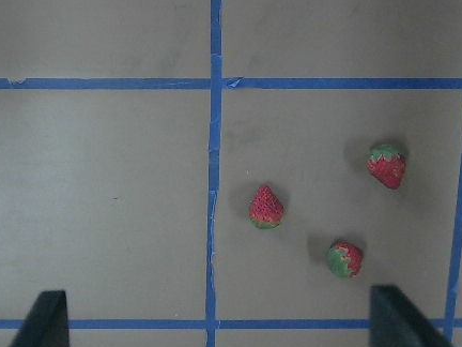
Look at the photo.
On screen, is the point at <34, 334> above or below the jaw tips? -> below
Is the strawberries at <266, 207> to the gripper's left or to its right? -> right
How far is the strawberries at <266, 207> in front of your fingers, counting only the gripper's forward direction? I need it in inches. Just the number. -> 11.1
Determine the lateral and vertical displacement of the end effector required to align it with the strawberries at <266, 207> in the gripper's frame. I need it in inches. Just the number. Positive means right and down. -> 2.5, 2.0
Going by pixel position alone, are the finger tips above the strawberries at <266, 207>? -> no
